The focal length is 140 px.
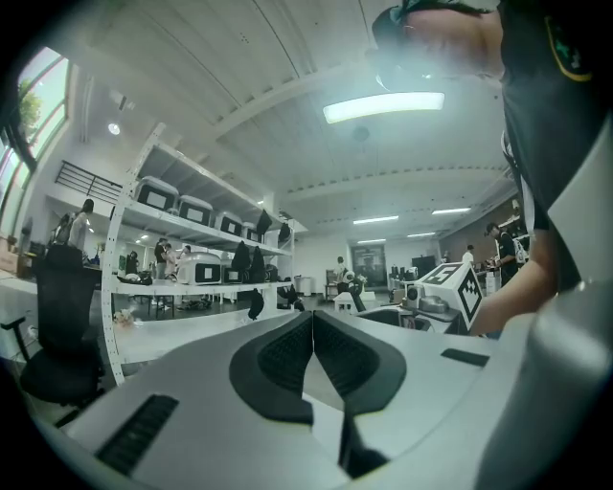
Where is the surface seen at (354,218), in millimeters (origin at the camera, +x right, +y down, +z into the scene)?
(1448, -769, 4478)

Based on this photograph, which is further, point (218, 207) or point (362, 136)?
point (218, 207)

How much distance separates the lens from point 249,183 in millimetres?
2273

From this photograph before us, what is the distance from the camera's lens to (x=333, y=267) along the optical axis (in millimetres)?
5423

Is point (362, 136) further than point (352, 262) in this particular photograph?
No

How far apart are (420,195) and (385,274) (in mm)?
3711

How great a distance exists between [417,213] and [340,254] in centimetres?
299.7

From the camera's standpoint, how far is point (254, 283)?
140.2 cm

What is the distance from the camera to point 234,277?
1285 mm

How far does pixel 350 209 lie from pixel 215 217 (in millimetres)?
3398

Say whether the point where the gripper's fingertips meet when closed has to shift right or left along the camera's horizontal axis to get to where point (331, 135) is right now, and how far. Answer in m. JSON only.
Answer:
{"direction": "right", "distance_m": 0.288}

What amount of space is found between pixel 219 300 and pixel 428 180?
5691 mm

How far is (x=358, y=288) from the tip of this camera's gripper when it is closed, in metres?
1.447

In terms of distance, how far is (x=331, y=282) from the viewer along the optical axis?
17.850 ft

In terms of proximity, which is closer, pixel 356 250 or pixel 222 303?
pixel 222 303

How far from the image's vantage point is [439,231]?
496.9cm

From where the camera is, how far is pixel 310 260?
219.16 inches

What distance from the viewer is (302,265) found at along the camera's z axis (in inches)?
221.06

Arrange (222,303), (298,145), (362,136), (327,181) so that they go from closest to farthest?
(362,136)
(298,145)
(327,181)
(222,303)

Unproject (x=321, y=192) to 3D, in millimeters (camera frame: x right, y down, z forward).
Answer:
(239, -1020, 2855)

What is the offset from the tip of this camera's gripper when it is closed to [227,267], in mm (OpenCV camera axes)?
(-762, 176, 1104)

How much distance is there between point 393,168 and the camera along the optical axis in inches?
87.91

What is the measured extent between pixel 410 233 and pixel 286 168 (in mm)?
5263

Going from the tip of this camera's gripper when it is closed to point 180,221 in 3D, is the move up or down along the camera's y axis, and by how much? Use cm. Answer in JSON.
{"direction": "up", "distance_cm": 18.4}

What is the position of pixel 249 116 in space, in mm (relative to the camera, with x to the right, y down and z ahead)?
(-635, -1338, 1171)

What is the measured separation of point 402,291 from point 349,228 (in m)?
2.872

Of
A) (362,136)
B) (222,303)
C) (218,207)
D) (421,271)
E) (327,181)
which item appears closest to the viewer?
(362,136)
